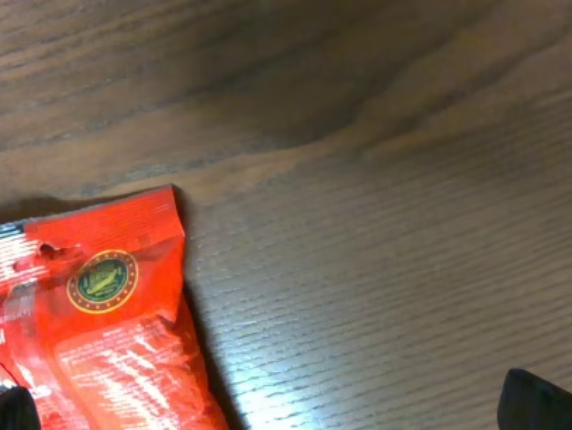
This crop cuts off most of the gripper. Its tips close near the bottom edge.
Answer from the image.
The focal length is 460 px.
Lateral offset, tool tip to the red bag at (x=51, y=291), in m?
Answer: left by 0.083
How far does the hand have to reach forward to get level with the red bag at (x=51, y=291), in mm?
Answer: 86
